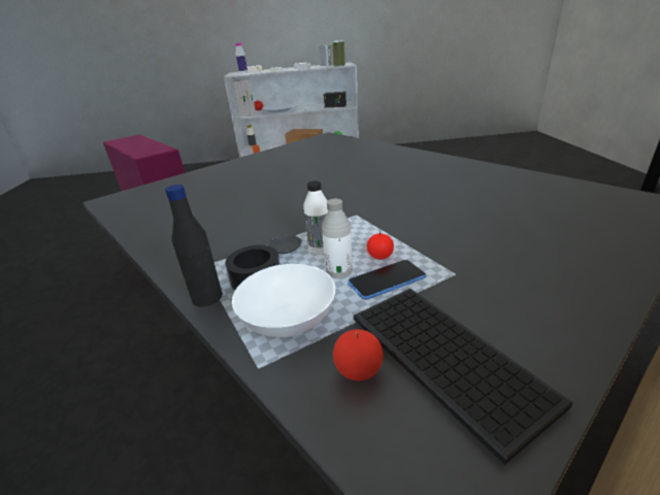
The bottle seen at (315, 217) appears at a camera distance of 32 inches.
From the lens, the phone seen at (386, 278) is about 29 inches away.
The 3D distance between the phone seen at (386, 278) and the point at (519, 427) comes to 14 inches.
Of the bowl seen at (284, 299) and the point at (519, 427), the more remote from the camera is the bowl seen at (284, 299).
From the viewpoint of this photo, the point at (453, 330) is 23 inches away.
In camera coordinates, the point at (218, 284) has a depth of 28 inches.
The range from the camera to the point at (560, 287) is 27 inches.
